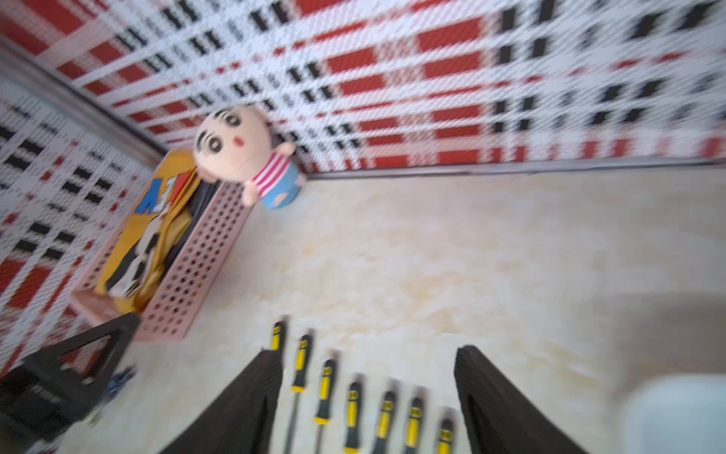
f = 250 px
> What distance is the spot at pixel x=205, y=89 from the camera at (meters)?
It's roughly 0.408 m from the lens.
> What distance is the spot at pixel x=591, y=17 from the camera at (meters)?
It's roughly 0.235 m from the lens.
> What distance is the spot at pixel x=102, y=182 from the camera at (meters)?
It's roughly 0.514 m from the lens.
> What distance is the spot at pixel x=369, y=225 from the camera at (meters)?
It's roughly 0.406 m from the lens.
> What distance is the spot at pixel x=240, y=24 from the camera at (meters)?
It's roughly 0.306 m from the lens.
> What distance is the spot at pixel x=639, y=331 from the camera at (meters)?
It's roughly 0.241 m from the lens.
